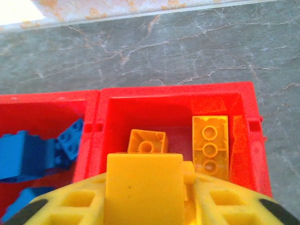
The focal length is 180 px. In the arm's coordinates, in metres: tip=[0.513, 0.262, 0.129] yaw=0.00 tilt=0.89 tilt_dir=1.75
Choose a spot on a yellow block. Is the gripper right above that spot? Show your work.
Yellow block: at (144, 183)
Where the gripper would land: (152, 179)
Gap right in the picture ≈ 0.003 m
Gap up in the picture ≈ -0.002 m
Picture right, in the arm's axes = (cos(yaw), sin(yaw)) = (cos(0.00), sin(0.00)) = (1.000, 0.000)
Picture up, in the arm's axes = (-sin(yaw), cos(yaw)) = (0.000, 1.000)
Move = gap right × picture right + gap up × picture up = 0.003 × (1.000, 0.000) + (-0.002) × (0.000, 1.000) = (0.003, -0.002) m
Goal = tip + move = (0.513, 0.262) + (0.003, -0.002) = (0.516, 0.260) m
Length of the move = √(0.003² + (-0.002)²) = 0.004 m
Lined up (within 0.02 m)? 0.004 < 0.02, so yes
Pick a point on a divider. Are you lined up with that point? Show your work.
Divider: at (90, 135)
Where the gripper would land: (152, 179)
Gap right in the picture ≈ -0.054 m
Gap up in the picture ≈ 0.034 m
Picture right, in the arm's axes = (cos(yaw), sin(yaw)) = (cos(0.00), sin(0.00)) = (1.000, 0.000)
Picture up, in the arm's axes = (-sin(yaw), cos(yaw)) = (0.000, 1.000)
Move = gap right × picture right + gap up × picture up = -0.054 × (1.000, 0.000) + 0.034 × (0.000, 1.000) = (-0.054, 0.034) m
Goal = tip + move = (0.513, 0.262) + (-0.054, 0.034) = (0.459, 0.296) m
Length of the move = √((-0.054)² + 0.034²) = 0.064 m
Lined up (within 0.02 m)? 0.064 ≥ 0.02, so no
